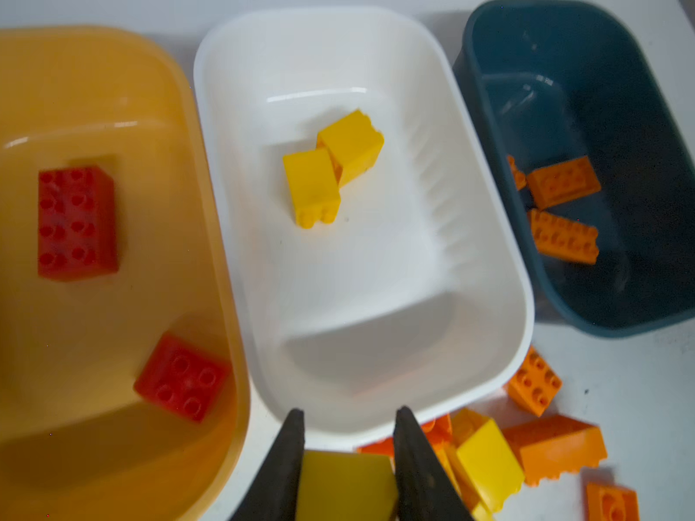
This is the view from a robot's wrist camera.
Please give distance of the yellow brick seen at (345, 484) from the spot at (118, 102). Answer: 9.8 in
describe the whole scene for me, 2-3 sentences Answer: Three plastic bins sit on a light surface, with red bricks in the orange-yellow one, yellow bricks in the white one and orange bricks in the dark blue one. More bricks lie loose on the surface near the bottom right. Dark gripper fingers reach in from the bottom edge with a yellow block between them.
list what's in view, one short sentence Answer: Three plastic bins, red, yellow and orange toy bricks, and dark gripper fingers over a light tabletop.
Of the two, the yellow brick seen at (345, 484) and the spot at (660, 123), which is closest to the camera? Answer: the yellow brick seen at (345, 484)
Please compare the spot at (226, 420) and the spot at (286, 72) and say which is nearer to the camera. Answer: the spot at (226, 420)
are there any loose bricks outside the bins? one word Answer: Yes
